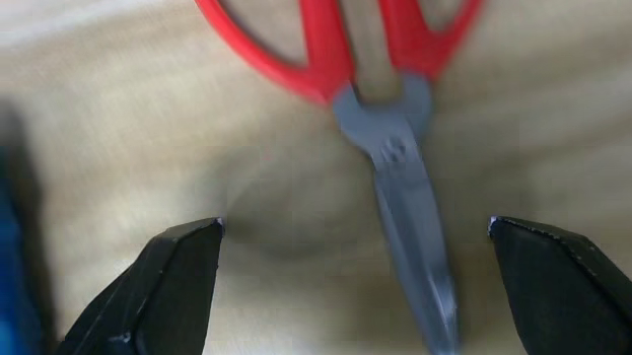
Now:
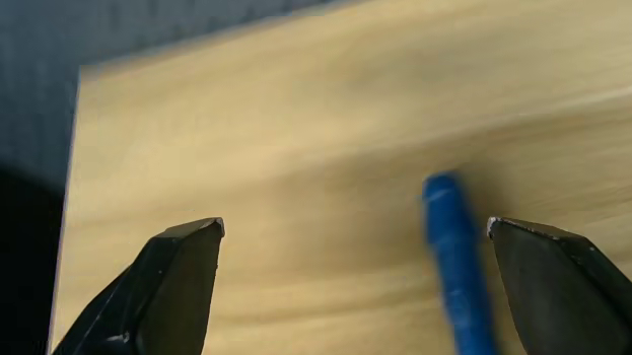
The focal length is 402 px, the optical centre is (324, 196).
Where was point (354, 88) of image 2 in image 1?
out of view
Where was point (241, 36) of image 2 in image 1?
out of view
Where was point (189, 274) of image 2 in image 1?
on the gripper
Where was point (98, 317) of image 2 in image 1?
on the gripper
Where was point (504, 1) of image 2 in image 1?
out of view
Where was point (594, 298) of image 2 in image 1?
on the gripper
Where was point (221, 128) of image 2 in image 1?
out of view
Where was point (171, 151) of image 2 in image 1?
out of view
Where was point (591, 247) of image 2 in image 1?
on the gripper
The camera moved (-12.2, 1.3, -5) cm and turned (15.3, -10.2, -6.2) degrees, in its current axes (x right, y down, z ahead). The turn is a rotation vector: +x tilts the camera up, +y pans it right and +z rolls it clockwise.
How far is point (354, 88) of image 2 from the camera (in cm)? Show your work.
Match in image 1: out of view, so can't triangulate
Depth ≈ 20.8 cm
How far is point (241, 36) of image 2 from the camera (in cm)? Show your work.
Match in image 1: out of view, so can't triangulate
Depth ≈ 24.1 cm
